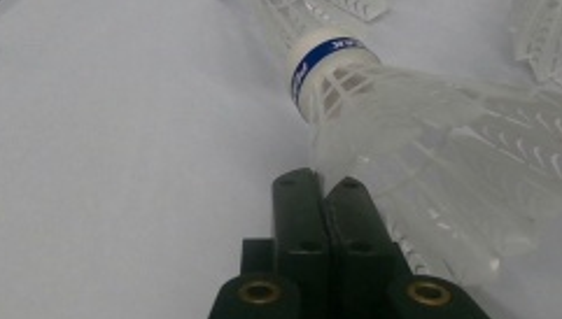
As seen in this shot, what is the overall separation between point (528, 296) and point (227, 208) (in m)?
0.097

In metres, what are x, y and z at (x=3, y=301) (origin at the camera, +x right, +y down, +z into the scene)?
(-0.096, 0.049, 0.170)

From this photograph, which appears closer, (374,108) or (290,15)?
(374,108)

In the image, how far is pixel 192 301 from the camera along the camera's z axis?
0.159 meters

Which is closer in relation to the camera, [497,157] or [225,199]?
[497,157]

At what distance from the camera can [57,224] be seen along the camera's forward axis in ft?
0.594

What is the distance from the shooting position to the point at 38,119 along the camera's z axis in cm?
20.7

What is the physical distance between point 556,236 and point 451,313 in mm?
101

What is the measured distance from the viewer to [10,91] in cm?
21.7

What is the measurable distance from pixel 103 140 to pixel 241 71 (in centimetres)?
6.0

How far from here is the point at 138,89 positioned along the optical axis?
8.10 inches

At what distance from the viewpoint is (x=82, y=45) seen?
0.731 feet

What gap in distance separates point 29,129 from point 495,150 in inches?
6.86

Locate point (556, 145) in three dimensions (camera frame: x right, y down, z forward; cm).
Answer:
(7.6, -0.4, 14.2)

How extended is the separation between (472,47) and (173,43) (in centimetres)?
11.7

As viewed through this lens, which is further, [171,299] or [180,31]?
[180,31]

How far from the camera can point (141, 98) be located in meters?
0.203

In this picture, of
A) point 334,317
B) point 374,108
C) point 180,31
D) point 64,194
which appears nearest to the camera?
point 334,317

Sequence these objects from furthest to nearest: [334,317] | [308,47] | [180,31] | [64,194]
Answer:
[180,31] → [64,194] → [308,47] → [334,317]

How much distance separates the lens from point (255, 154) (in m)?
0.182

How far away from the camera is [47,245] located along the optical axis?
0.583 feet

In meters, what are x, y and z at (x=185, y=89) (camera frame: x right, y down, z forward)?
(-0.038, -0.027, 0.202)

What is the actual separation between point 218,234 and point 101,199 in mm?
48
